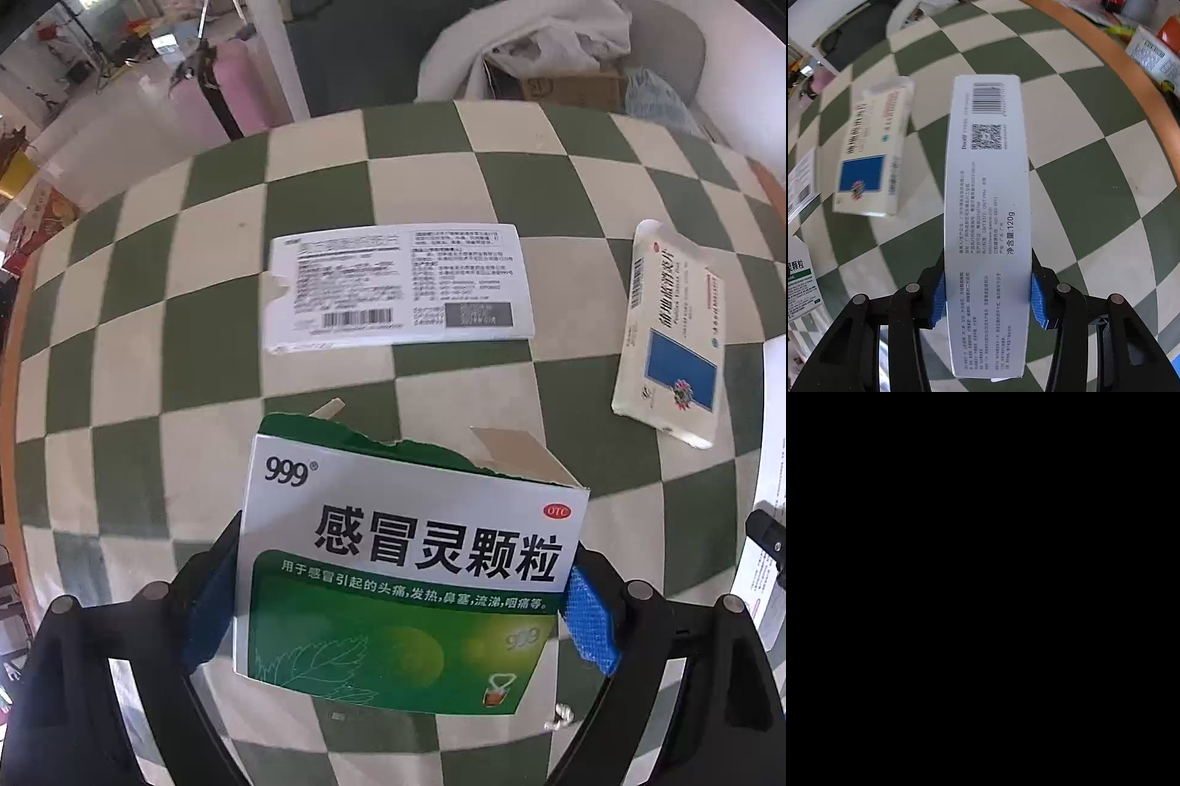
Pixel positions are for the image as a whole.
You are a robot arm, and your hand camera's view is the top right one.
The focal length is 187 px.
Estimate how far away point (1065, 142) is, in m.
0.136
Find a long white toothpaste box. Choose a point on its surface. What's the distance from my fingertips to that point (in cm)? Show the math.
Where the fingertips would meet: pixel (988, 255), depth ≈ 12.9 cm
Long white toothpaste box: pixel (987, 192), depth ≈ 10.1 cm
Forward = object depth − fingertip depth = 10.1 − 12.9 = -2.8 cm
Right of the fingertips ≈ -0.1 cm
Down from the fingertips ≈ -4.3 cm
Straight-line distance = √(forward² + right² + down²) = √((-2.8)² + (-0.1)² + (-4.3)²) = 5.1 cm
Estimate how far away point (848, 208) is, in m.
0.136
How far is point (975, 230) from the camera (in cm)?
10.0
